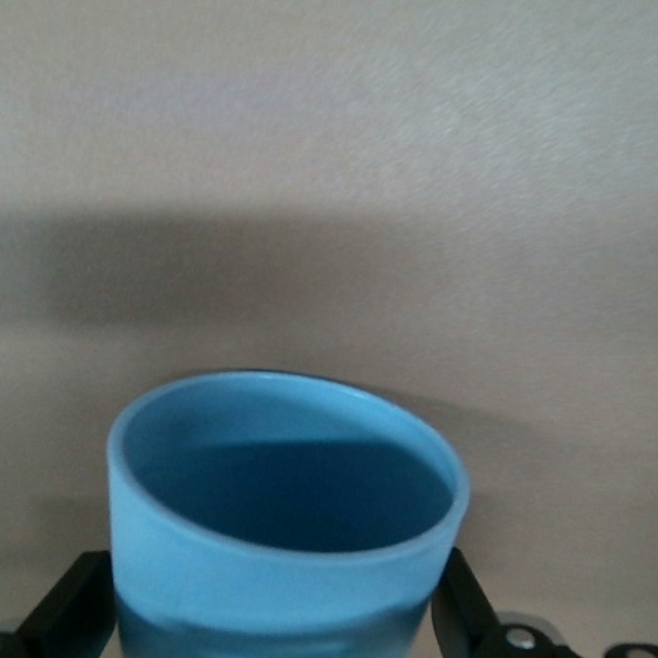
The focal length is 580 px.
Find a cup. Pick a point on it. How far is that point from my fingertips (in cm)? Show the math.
Where the fingertips would meet: at (273, 569), depth ~ 16.4 cm
Cup: at (286, 506), depth ~ 16.8 cm
Forward = object depth - fingertip depth = 16.8 - 16.4 = 0.4 cm
Right of the fingertips ~ 0.3 cm
Down from the fingertips ~ -1.7 cm
Distance = sqrt(forward**2 + right**2 + down**2) = sqrt(0.4**2 + 0.3**2 + (-1.7)**2) = 1.8 cm
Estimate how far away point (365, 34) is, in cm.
13.2
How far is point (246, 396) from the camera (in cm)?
15.6
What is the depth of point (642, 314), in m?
0.148
